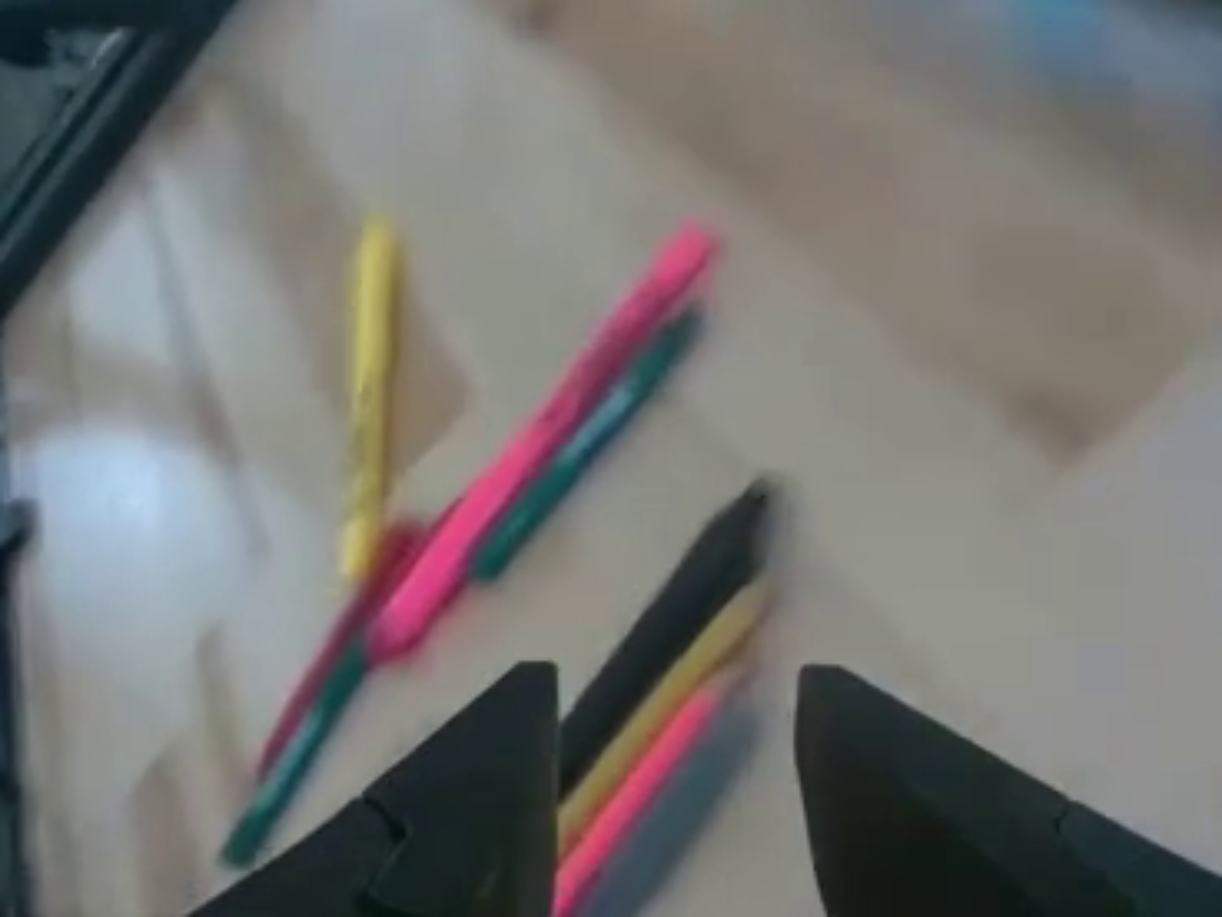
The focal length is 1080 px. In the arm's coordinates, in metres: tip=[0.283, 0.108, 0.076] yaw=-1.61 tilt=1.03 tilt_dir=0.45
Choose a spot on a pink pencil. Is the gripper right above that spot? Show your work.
Pink pencil: pixel (430, 583)
Going straight down, the gripper lands at: (1007, 860)
Gap right in the image ≈ -0.131 m
Gap up in the image ≈ 0.086 m
Image right, in the arm's axes = (cos(yaw), sin(yaw)) = (cos(-1.61), sin(-1.61)) = (-0.039, -0.999)
Image up, in the arm's axes = (-sin(yaw), cos(yaw)) = (0.999, -0.039)
Move = gap right · image right + gap up · image up = -0.131 · (-0.039, -0.999) + 0.086 · (0.999, -0.039) = (0.091, 0.128) m
Goal = tip + move = (0.283, 0.108) + (0.091, 0.128) = (0.374, 0.236) m
Length of the move = √(0.091² + 0.128²) = 0.157 m
Lined up (within 0.02 m)? 0.157 ≥ 0.02, so no
